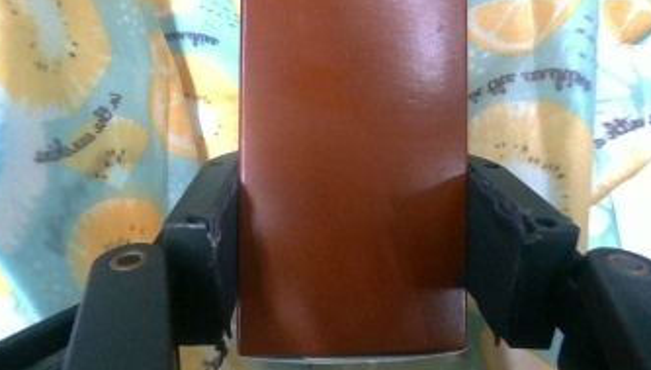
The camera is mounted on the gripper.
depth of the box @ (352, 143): 0.088 metres
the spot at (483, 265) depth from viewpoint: 0.084 metres
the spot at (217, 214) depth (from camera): 0.073 metres
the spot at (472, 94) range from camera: 0.129 metres
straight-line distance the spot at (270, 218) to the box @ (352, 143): 0.023 metres
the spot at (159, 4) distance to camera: 0.158 metres
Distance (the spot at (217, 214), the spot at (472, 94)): 0.090 metres
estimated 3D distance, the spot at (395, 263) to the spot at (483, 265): 0.017 metres
